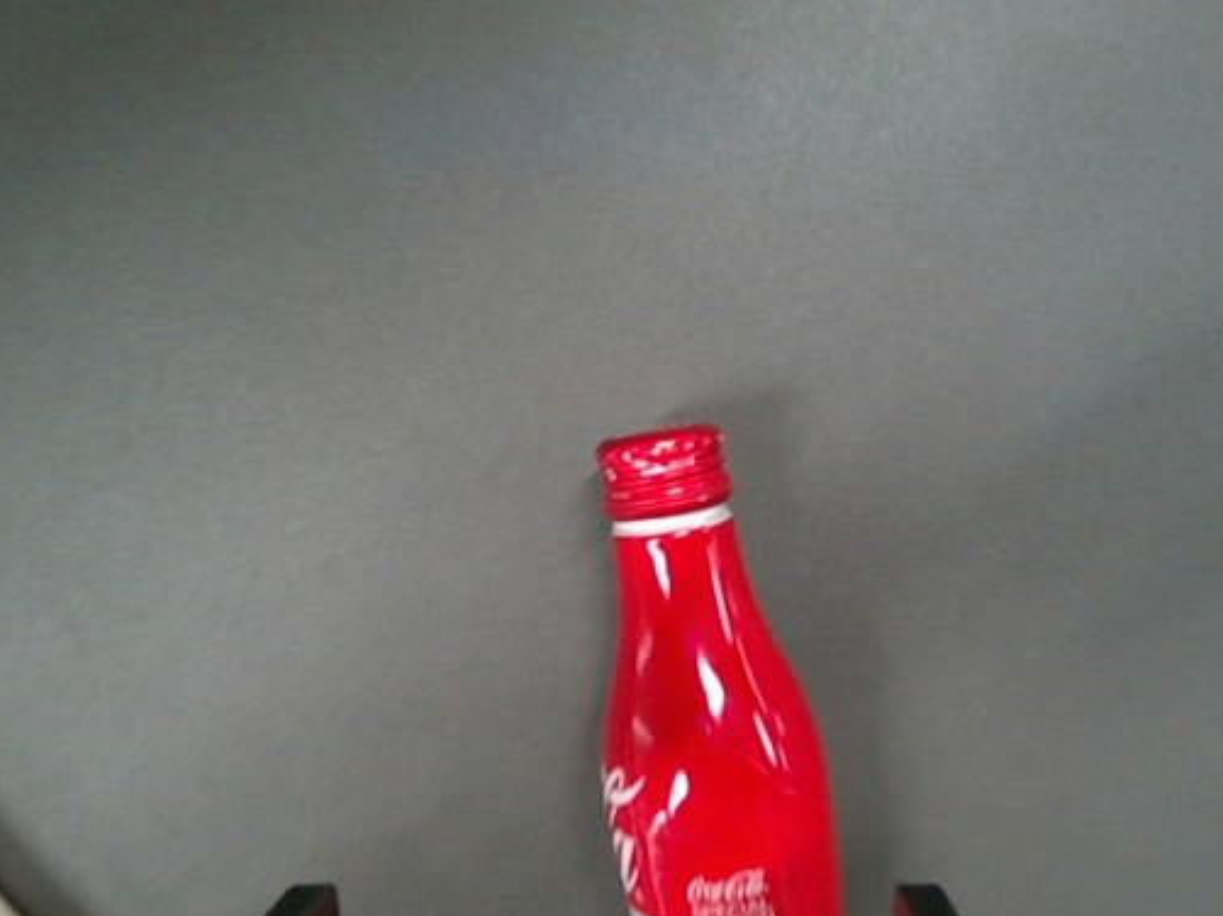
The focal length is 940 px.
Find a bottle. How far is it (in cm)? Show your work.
Pixel: (712, 756)
Endpoints: (609, 818), (826, 785)
Apparent size = √((826 - 609)² + (818 - 785)²) = 219 px
Real size ≈ 4.9 cm
Distance from the camera = focal length · real size / apparent size = 940 · 4.9 / 219 = 21.0 cm
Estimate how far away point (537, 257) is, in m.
0.220
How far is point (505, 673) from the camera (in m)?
0.239
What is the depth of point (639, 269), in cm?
22.2
